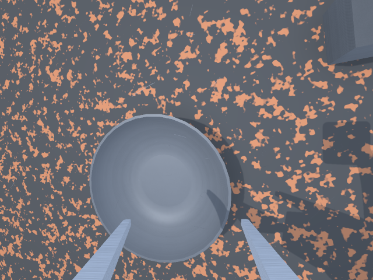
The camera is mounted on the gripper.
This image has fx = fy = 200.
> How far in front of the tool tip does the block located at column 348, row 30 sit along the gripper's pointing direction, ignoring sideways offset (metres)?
Approx. 0.065 metres.
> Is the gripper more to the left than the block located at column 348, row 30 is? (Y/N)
Y
